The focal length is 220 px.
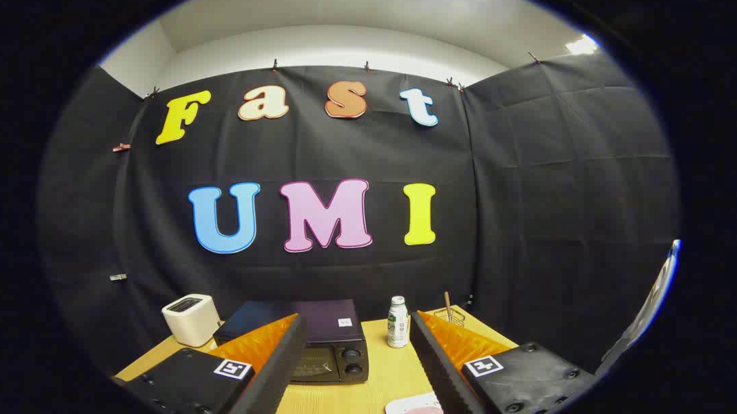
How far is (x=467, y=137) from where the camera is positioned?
1.176m

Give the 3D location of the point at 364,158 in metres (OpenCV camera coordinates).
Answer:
(-0.015, -0.248, 0.961)

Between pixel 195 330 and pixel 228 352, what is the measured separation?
64.4 cm

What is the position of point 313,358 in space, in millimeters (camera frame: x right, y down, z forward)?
(-104, 333, 321)

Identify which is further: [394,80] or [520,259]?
[394,80]

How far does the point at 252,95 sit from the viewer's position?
2.779 ft

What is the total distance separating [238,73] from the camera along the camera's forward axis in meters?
0.832

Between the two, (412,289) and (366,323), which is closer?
(366,323)

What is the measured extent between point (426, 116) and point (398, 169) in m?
0.431

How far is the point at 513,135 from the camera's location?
92.3cm

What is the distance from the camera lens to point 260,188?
812 millimetres

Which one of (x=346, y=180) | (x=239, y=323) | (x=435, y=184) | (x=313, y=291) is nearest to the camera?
(x=239, y=323)

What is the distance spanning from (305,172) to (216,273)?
605mm

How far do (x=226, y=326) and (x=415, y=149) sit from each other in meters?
1.085

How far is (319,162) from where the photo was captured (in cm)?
89.8

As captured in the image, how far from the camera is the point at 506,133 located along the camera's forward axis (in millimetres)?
961

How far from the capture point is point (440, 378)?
65mm

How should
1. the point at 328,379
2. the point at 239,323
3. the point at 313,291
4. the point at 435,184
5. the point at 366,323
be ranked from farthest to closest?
the point at 435,184, the point at 313,291, the point at 366,323, the point at 239,323, the point at 328,379

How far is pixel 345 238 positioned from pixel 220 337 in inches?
25.32

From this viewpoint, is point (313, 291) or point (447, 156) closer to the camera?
point (313, 291)

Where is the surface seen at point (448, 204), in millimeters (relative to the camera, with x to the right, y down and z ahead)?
(395, -16, 1054)

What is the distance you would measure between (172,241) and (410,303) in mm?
1119

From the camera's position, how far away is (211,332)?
1.550 feet
